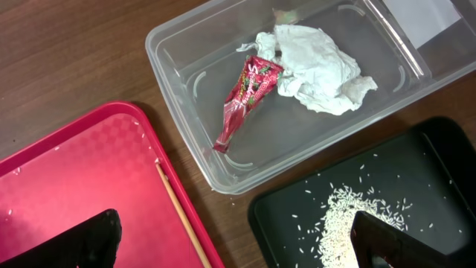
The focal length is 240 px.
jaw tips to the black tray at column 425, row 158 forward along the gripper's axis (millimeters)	200
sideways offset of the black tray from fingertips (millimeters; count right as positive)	+246
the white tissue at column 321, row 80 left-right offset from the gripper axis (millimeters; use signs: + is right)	+97
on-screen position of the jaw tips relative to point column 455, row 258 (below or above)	above
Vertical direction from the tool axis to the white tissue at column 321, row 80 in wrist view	up
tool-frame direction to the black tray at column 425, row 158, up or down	down
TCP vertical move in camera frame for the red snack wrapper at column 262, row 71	up
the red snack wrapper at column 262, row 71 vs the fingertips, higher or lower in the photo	higher
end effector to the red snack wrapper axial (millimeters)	250
